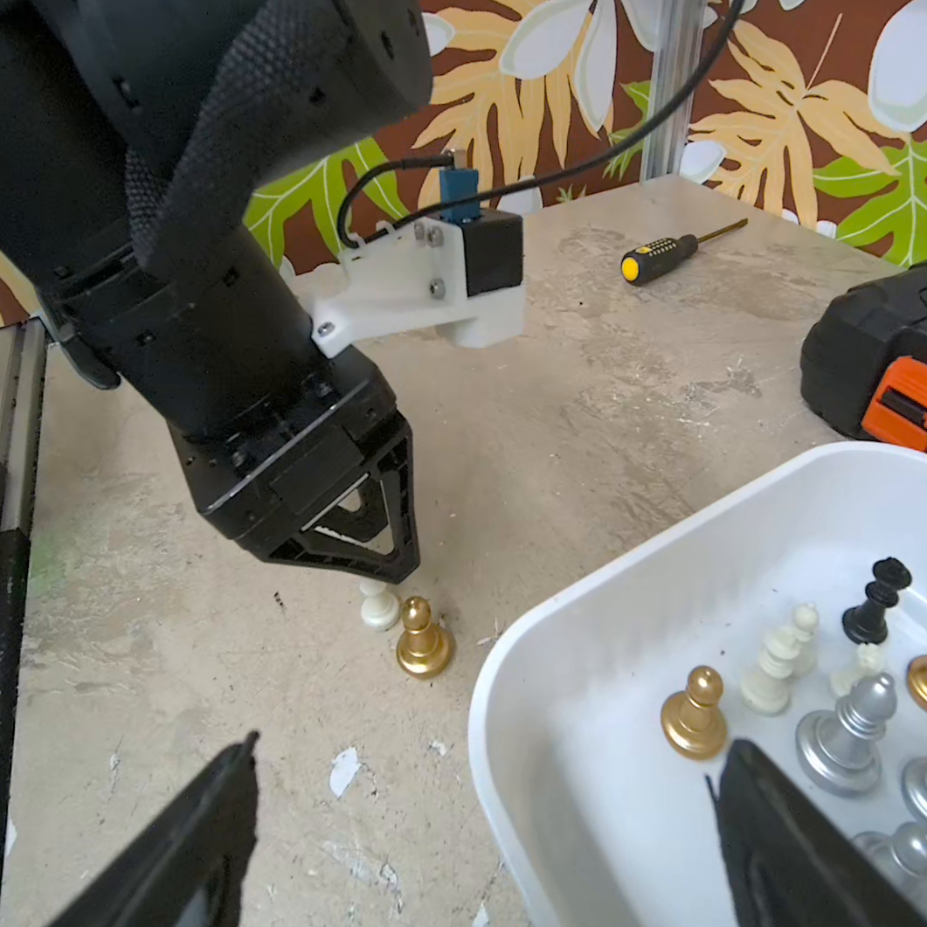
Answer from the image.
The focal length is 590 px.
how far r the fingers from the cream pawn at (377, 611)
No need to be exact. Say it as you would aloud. twenty centimetres
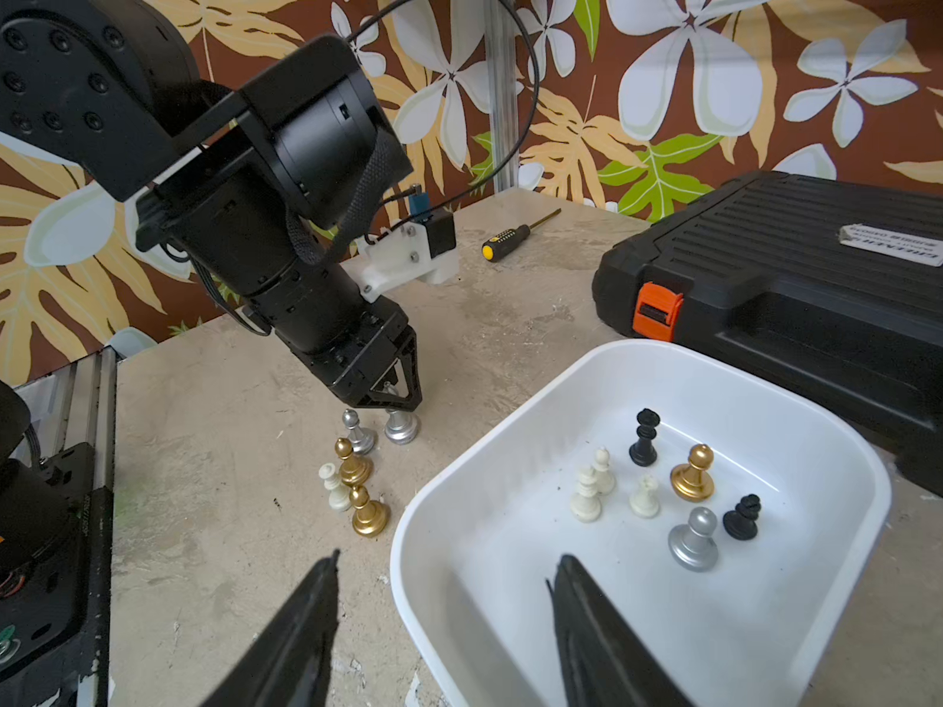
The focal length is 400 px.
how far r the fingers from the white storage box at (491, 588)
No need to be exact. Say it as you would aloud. eighteen centimetres
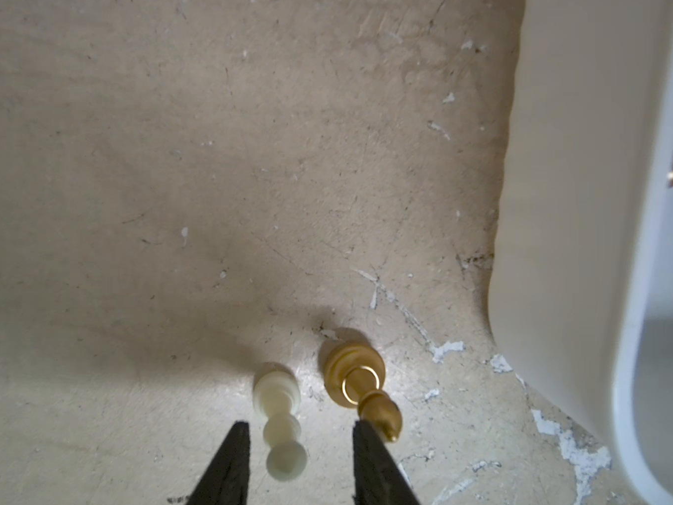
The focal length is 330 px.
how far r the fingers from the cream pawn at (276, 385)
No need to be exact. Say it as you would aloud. four centimetres
